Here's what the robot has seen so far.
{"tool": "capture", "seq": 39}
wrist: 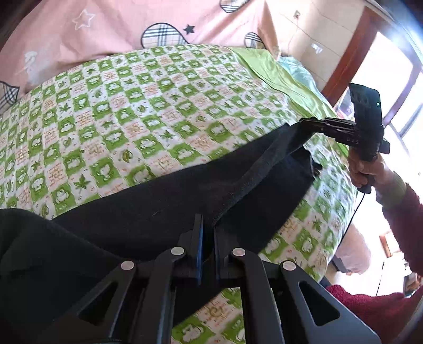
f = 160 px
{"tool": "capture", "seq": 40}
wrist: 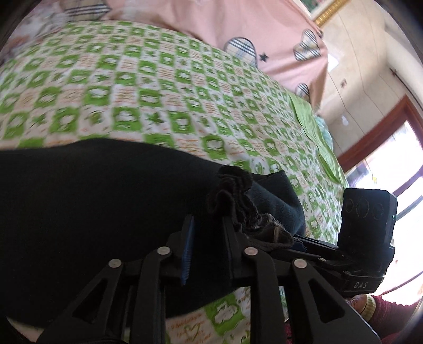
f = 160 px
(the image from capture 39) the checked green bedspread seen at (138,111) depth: 28.1 centimeters
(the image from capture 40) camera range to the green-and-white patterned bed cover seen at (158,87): 23.2 centimeters
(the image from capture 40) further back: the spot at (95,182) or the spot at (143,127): the spot at (143,127)
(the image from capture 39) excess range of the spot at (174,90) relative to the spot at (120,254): 18.7 centimeters
